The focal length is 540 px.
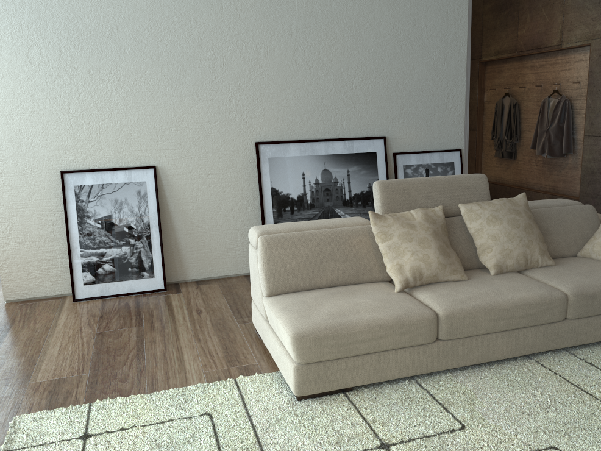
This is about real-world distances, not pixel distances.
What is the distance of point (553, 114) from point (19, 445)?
6.20 meters

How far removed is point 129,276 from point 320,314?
213cm

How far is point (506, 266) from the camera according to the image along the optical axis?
322 cm

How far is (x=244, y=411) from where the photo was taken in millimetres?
2509

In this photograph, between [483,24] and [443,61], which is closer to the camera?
[443,61]

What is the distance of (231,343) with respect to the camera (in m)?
3.31

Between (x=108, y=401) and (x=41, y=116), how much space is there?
236 centimetres

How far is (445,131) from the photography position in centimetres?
499

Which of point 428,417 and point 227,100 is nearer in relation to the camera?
point 428,417

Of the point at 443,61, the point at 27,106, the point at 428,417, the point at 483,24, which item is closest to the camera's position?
the point at 428,417

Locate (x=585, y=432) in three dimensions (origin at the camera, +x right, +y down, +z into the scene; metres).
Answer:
(1.20, 0.87, 2.27)

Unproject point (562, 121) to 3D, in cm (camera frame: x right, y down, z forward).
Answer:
(305, -121, 627)

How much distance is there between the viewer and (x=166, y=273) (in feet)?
14.7

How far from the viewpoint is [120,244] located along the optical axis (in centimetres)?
422

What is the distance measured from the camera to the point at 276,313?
2.77m

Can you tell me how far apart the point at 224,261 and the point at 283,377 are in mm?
1935

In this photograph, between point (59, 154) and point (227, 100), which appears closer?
point (59, 154)

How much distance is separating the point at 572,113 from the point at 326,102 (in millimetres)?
3331

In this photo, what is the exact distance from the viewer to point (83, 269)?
163 inches

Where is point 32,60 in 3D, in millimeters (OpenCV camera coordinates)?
(-1943, -1193, 3911)

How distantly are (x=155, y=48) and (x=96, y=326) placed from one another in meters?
2.11

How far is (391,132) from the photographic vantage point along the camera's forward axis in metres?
4.83

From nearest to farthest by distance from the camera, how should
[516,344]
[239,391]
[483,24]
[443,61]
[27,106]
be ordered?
[239,391]
[516,344]
[27,106]
[443,61]
[483,24]
